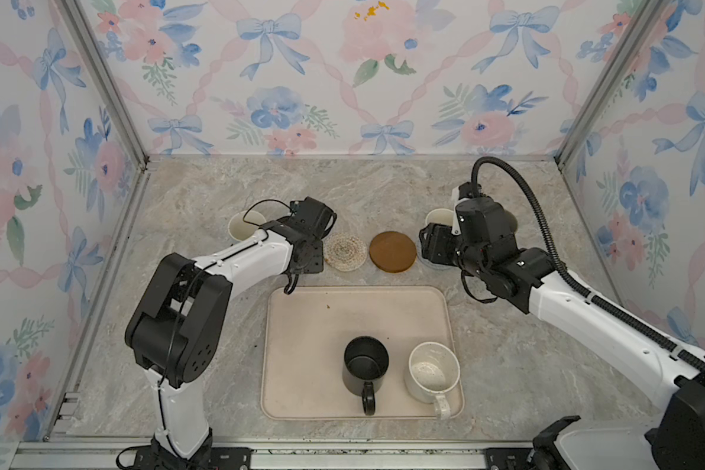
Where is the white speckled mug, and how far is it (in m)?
(433, 368), 0.851 m
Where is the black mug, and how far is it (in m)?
(365, 362), 0.859 m
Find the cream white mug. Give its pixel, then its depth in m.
(436, 216), 1.107 m
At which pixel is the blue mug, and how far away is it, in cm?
(250, 220), 71.3 cm
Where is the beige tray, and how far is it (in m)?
(308, 329), 0.931 m
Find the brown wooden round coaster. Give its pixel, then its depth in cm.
(393, 251), 104.2 cm
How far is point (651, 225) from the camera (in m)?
0.934
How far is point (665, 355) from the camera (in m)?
0.454
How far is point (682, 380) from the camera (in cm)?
43.0
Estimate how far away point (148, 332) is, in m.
0.512
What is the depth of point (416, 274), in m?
1.004
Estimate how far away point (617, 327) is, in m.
0.491
